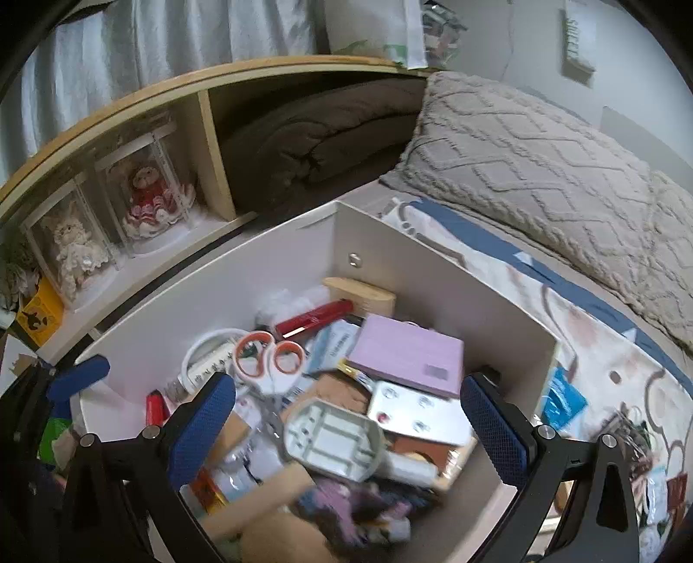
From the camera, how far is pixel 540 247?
17.69 inches

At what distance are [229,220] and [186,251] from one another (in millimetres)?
96

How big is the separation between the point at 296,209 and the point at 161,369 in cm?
35.2

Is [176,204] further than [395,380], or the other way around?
[176,204]

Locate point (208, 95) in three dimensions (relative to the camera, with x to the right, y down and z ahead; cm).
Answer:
(-21.4, -30.9, 27.8)

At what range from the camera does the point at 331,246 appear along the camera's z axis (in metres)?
0.314

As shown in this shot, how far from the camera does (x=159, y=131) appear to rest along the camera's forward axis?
29.0 centimetres

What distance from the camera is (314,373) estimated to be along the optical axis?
0.732 ft

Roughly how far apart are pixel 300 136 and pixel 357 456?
1.400 ft

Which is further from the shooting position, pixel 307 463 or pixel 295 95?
pixel 295 95

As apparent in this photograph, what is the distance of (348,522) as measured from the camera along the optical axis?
112 mm

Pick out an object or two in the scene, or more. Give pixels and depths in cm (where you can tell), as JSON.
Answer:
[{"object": "grey divided organizer", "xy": [334, 438], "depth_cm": 16.2}, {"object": "pink notebook", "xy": [407, 353], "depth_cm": 21.9}, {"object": "patterned sheet", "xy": [607, 347]}, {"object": "white drawer-like box", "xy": [243, 277], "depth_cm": 23.9}]

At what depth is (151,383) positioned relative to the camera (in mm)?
204

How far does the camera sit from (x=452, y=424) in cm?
18.2

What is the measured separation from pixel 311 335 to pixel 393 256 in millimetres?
113

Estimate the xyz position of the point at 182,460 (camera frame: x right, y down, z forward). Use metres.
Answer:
(-0.051, 0.050, 0.059)

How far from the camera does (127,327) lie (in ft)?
0.527

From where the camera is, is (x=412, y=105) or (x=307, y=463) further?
(x=412, y=105)
